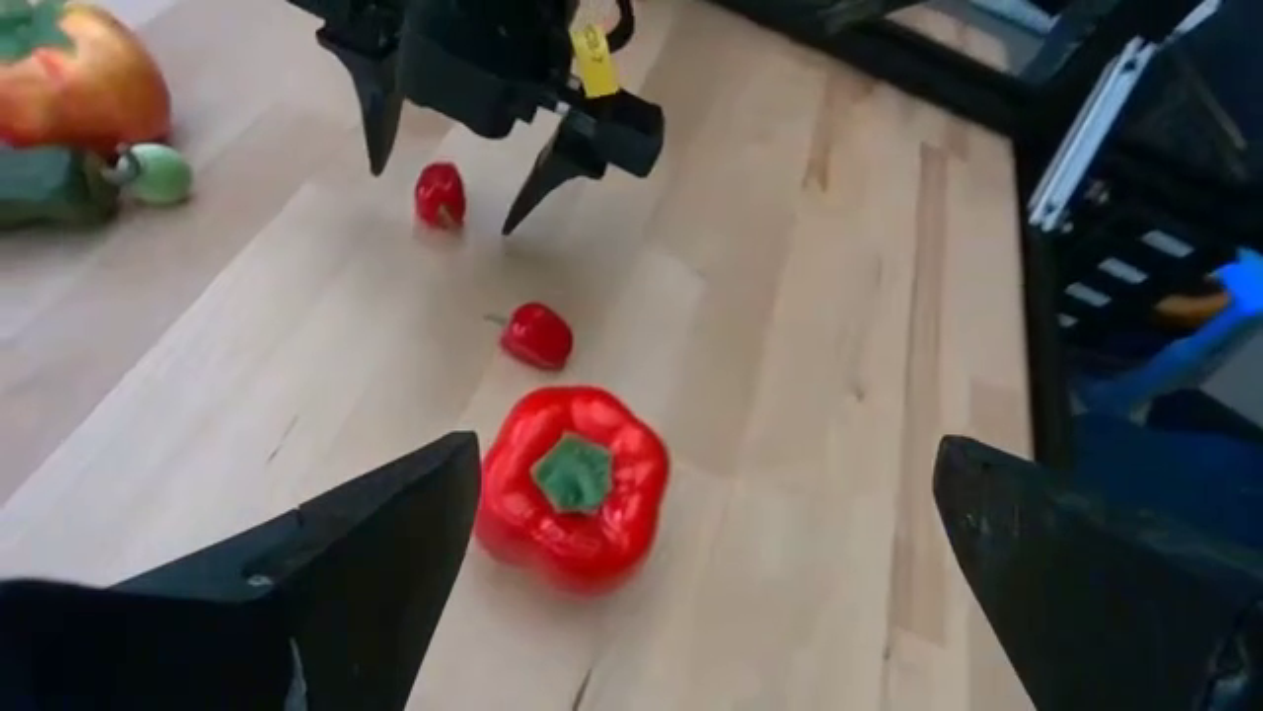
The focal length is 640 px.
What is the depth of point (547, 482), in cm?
23.0
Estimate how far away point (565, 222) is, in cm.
39.2
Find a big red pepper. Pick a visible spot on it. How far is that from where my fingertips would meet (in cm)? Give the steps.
Where the fingertips would meet: pixel (696, 474), depth ≈ 11.0 cm
Big red pepper: pixel (573, 484), depth ≈ 22.9 cm
Forward = object depth - fingertip depth = 22.9 - 11.0 = 11.9 cm
Right of the fingertips ≈ -3.3 cm
Down from the fingertips ≈ 2.5 cm
Straight-line distance = √(forward² + right² + down²) = √(11.9² + (-3.3)² + 2.5²) = 12.6 cm
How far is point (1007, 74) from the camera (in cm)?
59.3
